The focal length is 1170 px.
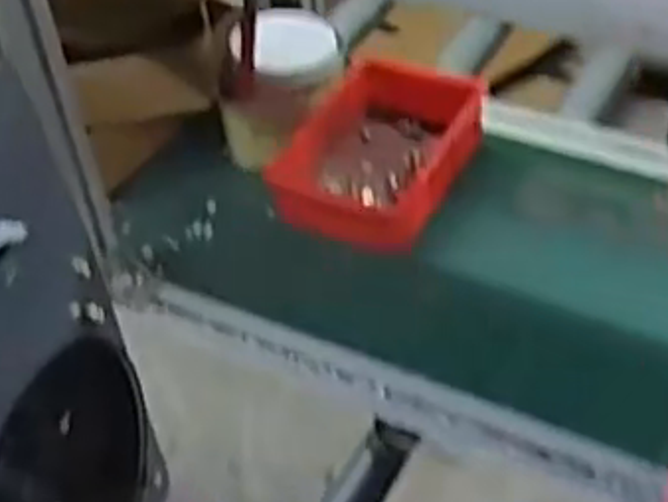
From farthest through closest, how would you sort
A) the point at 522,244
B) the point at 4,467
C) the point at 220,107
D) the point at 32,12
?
the point at 220,107
the point at 522,244
the point at 32,12
the point at 4,467

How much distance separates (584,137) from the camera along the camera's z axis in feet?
3.484

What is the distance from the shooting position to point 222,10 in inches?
41.28

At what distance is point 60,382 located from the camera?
66.7 centimetres

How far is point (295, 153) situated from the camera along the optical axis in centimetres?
101.2

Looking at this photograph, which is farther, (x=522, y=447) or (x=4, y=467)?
(x=522, y=447)

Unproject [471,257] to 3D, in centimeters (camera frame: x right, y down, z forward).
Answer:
(10.7, 0.5, 90.5)

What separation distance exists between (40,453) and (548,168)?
1.915ft

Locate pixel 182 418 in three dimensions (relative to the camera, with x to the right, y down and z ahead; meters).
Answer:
(-0.111, 0.123, 0.883)

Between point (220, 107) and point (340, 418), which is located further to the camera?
point (220, 107)

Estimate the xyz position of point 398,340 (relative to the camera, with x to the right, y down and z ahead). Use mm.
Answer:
(50, 69, 915)

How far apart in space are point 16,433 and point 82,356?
0.071 meters

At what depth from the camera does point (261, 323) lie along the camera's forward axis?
3.103 feet

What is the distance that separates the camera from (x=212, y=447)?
0.868m

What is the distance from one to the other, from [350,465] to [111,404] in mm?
197

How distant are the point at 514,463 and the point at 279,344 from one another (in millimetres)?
210

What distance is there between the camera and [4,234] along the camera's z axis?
594 millimetres

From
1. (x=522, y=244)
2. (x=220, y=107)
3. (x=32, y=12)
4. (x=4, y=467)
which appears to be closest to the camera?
(x=4, y=467)

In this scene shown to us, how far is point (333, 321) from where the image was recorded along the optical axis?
3.077 feet

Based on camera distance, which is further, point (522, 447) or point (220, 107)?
point (220, 107)

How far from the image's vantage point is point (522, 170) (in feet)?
3.548

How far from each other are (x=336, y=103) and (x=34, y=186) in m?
0.465

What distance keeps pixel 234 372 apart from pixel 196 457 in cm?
7.9
